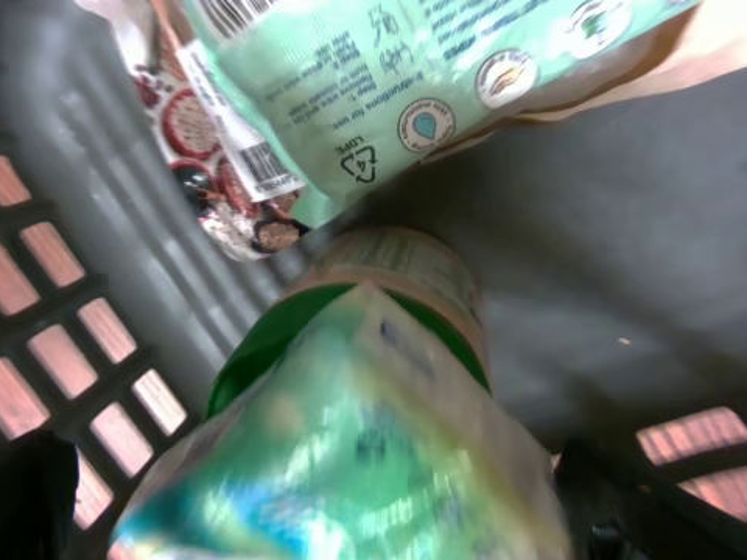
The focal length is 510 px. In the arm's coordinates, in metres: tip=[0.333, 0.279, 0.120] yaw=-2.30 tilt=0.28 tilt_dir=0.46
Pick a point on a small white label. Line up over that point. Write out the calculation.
Small white label: at (268, 181)
Spot straight below the gripper: (305, 460)
Gap right in the picture ≈ -0.032 m
Gap up in the picture ≈ 0.039 m
Picture right, in the arm's axes = (cos(yaw), sin(yaw)) = (cos(-2.30), sin(-2.30)) = (-0.666, -0.746)
Picture up, in the arm's axes = (-sin(yaw), cos(yaw)) = (0.746, -0.666)
Move = gap right × picture right + gap up × picture up = -0.032 × (-0.666, -0.746) + 0.039 × (0.746, -0.666) = (0.050, -0.002) m
Goal = tip + move = (0.333, 0.279) + (0.050, -0.002) = (0.383, 0.277) m
Length of the move = √(0.050² + (-0.002)²) = 0.050 m
Lined up before moving (within 0.02 m)? 0.050 ≥ 0.02, so no
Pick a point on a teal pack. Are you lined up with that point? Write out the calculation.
Teal pack: at (361, 78)
Spot straight below the gripper: (305, 460)
Gap right in the picture ≈ 0.000 m
Gap up in the picture ≈ 0.068 m
Picture right, in the arm's axes = (cos(yaw), sin(yaw)) = (cos(-2.30), sin(-2.30)) = (-0.666, -0.746)
Picture up, in the arm's axes = (-sin(yaw), cos(yaw)) = (0.746, -0.666)
Move = gap right × picture right + gap up × picture up = 0.000 × (-0.666, -0.746) + 0.068 × (0.746, -0.666) = (0.051, -0.045) m
Goal = tip + move = (0.333, 0.279) + (0.051, -0.045) = (0.384, 0.234) m
Length of the move = √(0.051² + (-0.045)²) = 0.068 m
Lined up (within 0.02 m)? 0.068 ≥ 0.02, so no
